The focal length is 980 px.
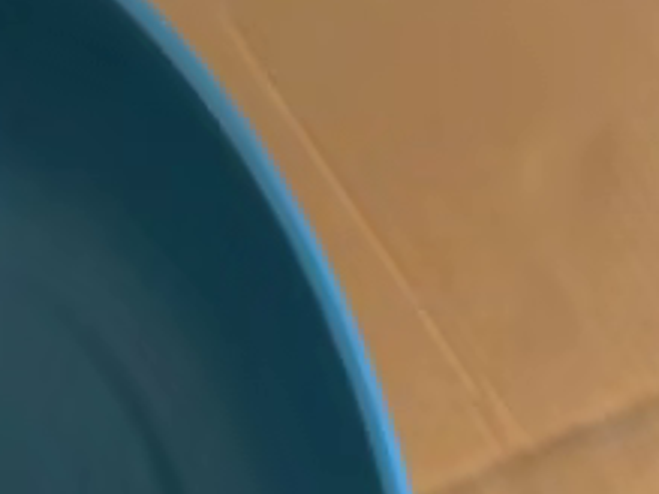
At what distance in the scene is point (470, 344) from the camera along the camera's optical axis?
0.37 m

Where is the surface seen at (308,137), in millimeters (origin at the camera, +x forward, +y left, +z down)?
(376, 7, -42)

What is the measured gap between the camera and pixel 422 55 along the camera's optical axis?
1.134ft

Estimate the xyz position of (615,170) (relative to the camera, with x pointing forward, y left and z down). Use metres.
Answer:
(0.326, -0.097, -0.026)

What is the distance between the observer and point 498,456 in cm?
37.7

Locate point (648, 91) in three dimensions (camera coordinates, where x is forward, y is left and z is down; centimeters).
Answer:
(31.4, -10.5, -5.1)

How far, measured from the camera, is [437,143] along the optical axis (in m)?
0.35

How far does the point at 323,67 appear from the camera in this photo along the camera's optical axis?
14.38 inches

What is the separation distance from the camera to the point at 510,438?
0.37 m

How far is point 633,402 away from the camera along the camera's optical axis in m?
0.34

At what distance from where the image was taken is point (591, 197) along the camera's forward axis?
332 mm

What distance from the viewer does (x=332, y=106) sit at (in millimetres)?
368
